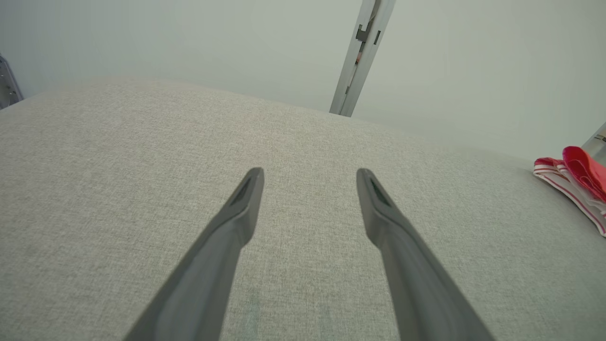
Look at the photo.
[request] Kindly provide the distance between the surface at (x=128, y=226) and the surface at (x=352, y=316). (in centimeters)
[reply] Roughly 17.9 centimeters.
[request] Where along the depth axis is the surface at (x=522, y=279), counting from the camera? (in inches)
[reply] Roughly 8.3 inches.
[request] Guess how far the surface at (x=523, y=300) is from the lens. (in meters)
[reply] Roughly 0.194 meters.
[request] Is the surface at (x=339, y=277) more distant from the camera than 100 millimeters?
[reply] Yes.
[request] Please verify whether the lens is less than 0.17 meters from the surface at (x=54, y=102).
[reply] No.
